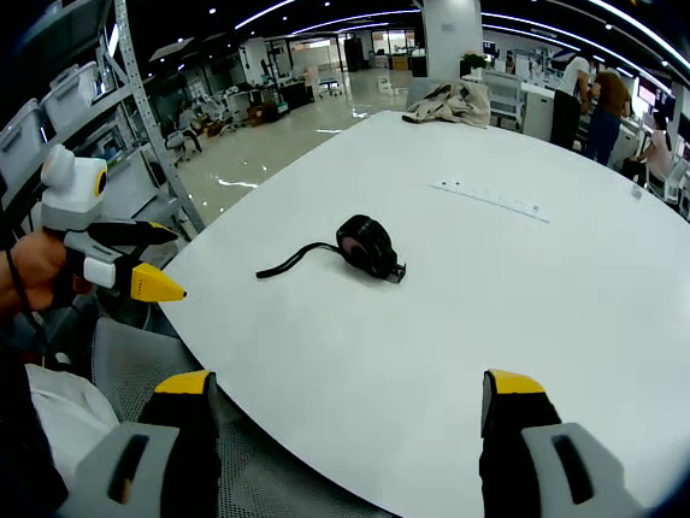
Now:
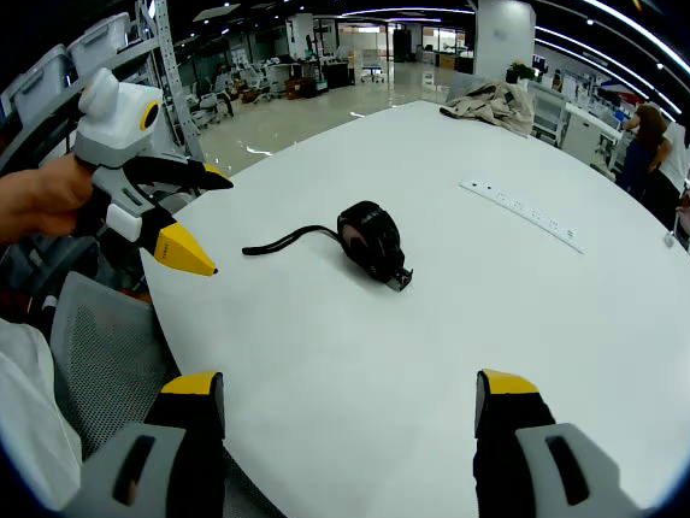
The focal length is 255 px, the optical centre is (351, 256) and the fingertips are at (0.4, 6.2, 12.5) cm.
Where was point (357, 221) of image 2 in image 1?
[354, 232]
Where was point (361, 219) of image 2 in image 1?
[357, 230]
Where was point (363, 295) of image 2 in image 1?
[367, 294]
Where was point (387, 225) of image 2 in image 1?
[379, 232]
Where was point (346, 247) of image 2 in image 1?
[347, 256]
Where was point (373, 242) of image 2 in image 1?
[371, 247]
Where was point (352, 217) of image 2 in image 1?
[349, 230]
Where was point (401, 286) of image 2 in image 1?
[398, 278]
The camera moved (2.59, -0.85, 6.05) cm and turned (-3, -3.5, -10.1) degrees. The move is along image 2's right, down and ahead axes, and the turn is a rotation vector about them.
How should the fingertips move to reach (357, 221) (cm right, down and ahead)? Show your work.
Same point in image 1: (354, 232)
Lens distortion: small
Corrected for the turn = (354, 232) rotated by (3, 3.5, 10.1) degrees = (375, 221)
Parallax in x = 375 - 357 = 18 px
Pixels from centre = 375 - 351 = 24 px
Depth = (focal length * move right - pixels from centre * move ahead) / parallax = (255 * 2.59 - 24 * 6.05) / 18 = (660.45 - 145.2) / 18 = 515.25 / 18 = 28.6 cm
Right of the camera = (x - centre x) * depth / focal length = (357 - 351) * 28.6 / 255 = 0.7 cm
Down from the camera = (y - centre y) * depth / focal length = (221 - 256) * 28.6 / 255 = -3.9 cm
Offset = (right, down, depth) - fingertips = (0.7, -3.9, 28.6) - (0.4, 6.2, 12.5) = (0.3, -10.1, 16.1) cm
If I closed now, would that point be between the fingertips? no
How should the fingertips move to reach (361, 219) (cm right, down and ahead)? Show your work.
Same point in image 1: (357, 230)
Lens distortion: small
Corrected for the turn = (357, 230) rotated by (3, 3.5, 10.1) degrees = (378, 219)
Parallax in x = 378 - 361 = 17 px
Pixels from centre = 378 - 351 = 27 px
Depth = (focal length * move right - pixels from centre * move ahead) / parallax = (255 * 2.59 - 27 * 6.05) / 17 = (660.45 - 163.35) / 17 = 497.1 / 17 = 29.2 cm
Right of the camera = (x - centre x) * depth / focal length = (361 - 351) * 29.2 / 255 = 1.1 cm
Down from the camera = (y - centre y) * depth / focal length = (219 - 256) * 29.2 / 255 = -4.2 cm
Offset = (right, down, depth) - fingertips = (1.1, -4.2, 29.2) - (0.4, 6.2, 12.5) = (0.7, -10.4, 16.7) cm
If I closed now, would that point be between the fingertips? no
